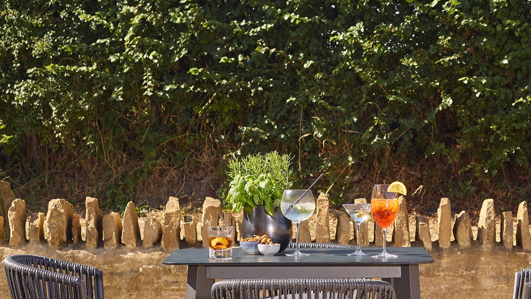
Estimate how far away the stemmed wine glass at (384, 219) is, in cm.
396.5
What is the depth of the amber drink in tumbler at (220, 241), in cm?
388.9
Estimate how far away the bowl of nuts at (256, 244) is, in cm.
399.8
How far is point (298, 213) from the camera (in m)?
3.88
